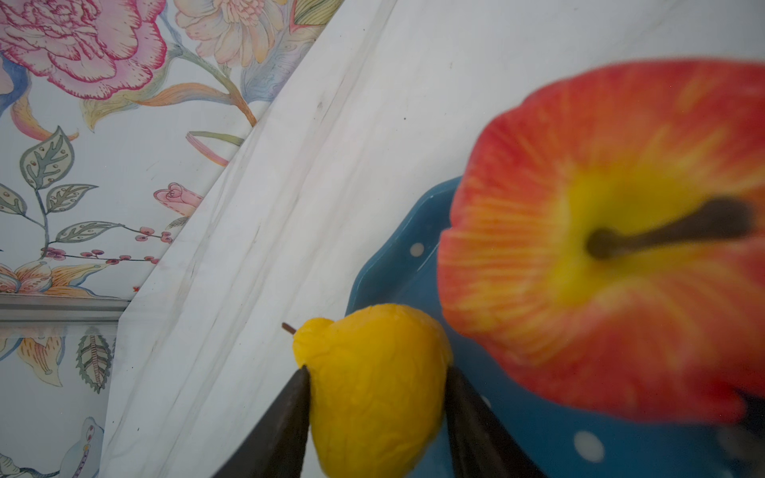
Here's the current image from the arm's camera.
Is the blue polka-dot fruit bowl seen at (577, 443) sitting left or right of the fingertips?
Right.
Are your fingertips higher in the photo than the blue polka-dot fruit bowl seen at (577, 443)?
Yes.
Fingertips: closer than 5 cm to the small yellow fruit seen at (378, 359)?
Yes.
